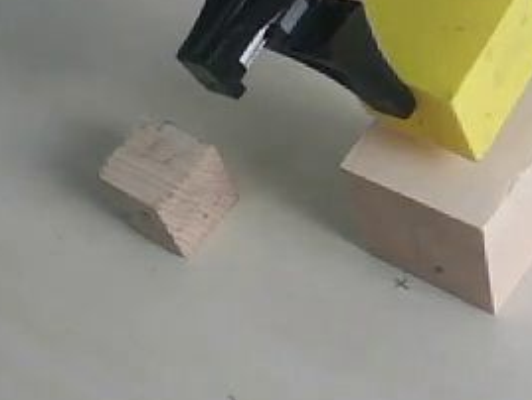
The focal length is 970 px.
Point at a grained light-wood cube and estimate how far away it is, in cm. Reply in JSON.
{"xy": [169, 185], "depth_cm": 51.8}
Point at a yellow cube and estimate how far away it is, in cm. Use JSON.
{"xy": [453, 12], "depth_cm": 37.9}
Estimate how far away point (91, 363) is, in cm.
53.2
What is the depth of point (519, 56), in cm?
39.4
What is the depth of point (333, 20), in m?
0.374
